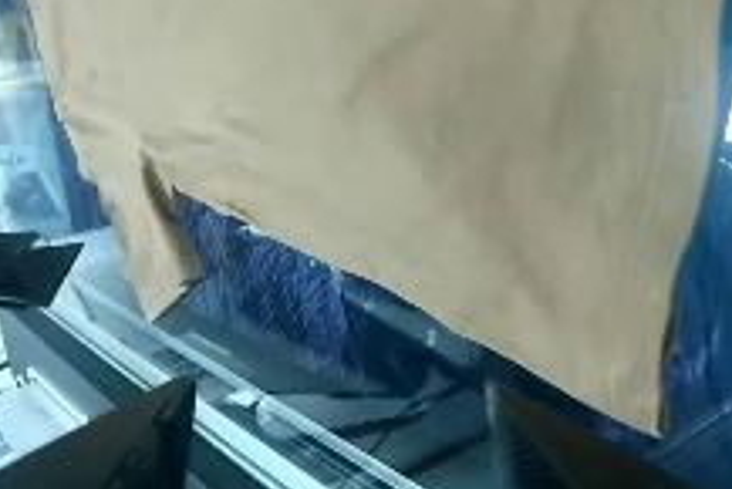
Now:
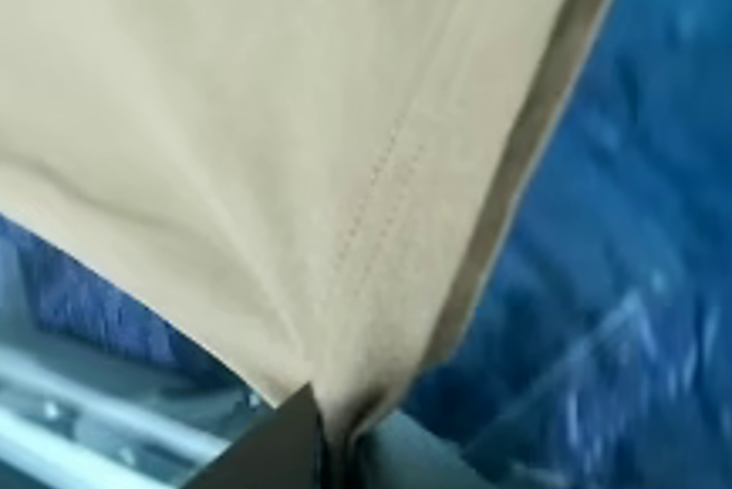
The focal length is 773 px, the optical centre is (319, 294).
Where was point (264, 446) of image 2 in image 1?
on the gripper
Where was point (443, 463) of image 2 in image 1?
on the gripper
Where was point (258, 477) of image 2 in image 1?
on the gripper
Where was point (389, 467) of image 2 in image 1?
on the gripper
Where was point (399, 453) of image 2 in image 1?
on the gripper
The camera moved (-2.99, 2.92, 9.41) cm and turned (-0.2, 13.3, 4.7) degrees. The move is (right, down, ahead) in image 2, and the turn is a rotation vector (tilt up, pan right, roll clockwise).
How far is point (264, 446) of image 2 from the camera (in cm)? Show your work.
In image 1: it moves with the camera, so can't triangulate
Estimated depth ~ 12.6 cm
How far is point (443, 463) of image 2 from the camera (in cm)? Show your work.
In image 1: it moves with the camera, so can't triangulate
Estimated depth ~ 12.0 cm
